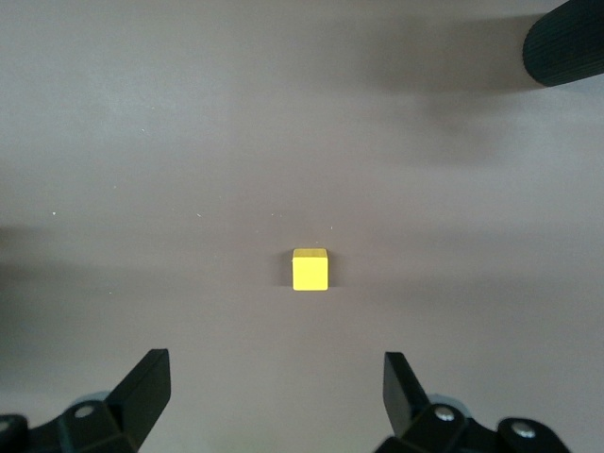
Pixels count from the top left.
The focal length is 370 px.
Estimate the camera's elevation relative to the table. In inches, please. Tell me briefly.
It's 21.2 inches up.
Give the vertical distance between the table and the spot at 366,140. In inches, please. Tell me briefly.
Its height is 0.0 inches.
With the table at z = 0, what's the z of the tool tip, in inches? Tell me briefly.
The tips are 15.4 inches up.
